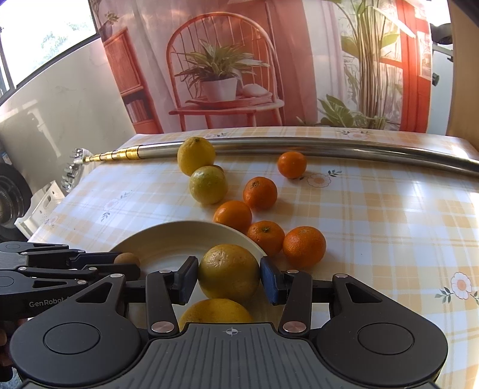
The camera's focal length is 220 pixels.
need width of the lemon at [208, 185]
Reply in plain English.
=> Something like 4.5 centimetres.
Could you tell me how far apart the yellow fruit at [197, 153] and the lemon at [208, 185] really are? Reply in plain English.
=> 6.5 centimetres or so.
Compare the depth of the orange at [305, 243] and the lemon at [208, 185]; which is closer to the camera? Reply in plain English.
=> The orange is the nearer one.
